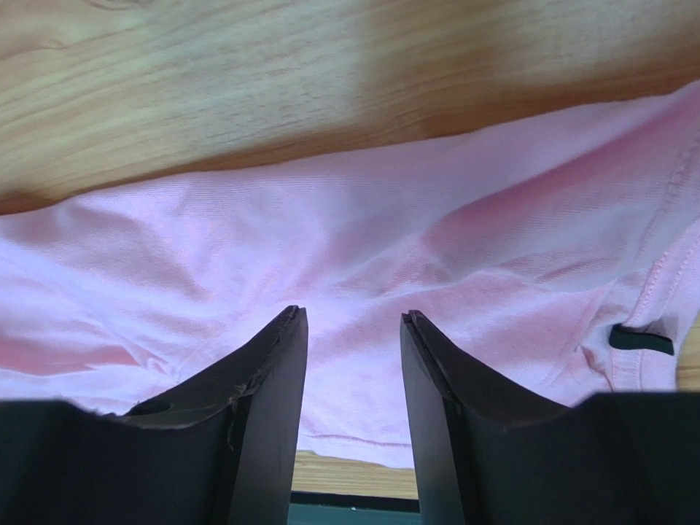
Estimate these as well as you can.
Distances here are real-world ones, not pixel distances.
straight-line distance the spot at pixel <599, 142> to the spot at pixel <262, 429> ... 11.0 cm
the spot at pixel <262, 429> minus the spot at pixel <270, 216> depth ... -8.5 cm
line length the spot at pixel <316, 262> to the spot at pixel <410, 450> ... 17.1 cm
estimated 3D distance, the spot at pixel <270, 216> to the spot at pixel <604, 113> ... 10.9 cm
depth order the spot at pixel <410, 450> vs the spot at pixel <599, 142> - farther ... The spot at pixel <410, 450>
